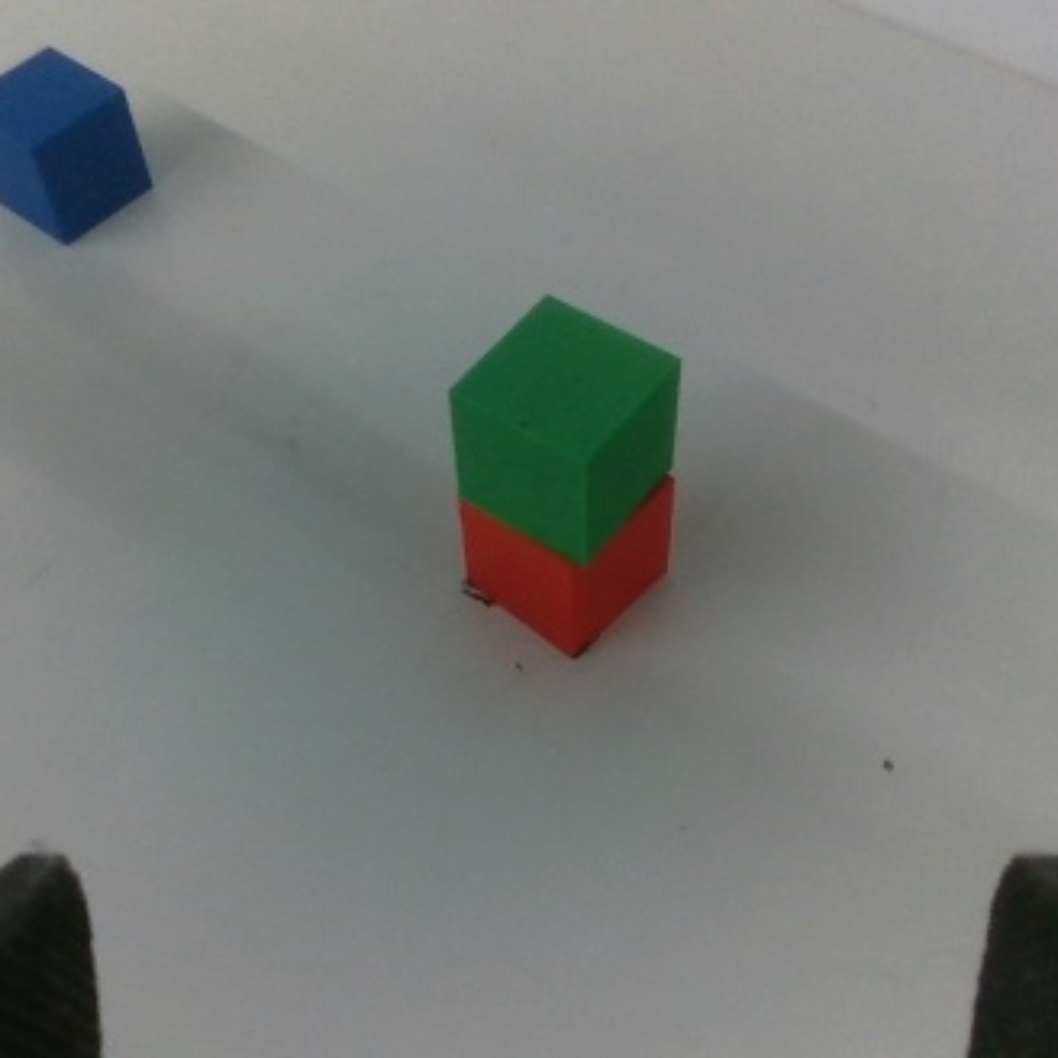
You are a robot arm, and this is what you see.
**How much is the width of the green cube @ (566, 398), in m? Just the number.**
0.068

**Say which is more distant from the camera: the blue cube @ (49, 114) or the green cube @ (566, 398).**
blue cube

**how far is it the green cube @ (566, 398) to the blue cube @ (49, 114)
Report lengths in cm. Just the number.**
29.6

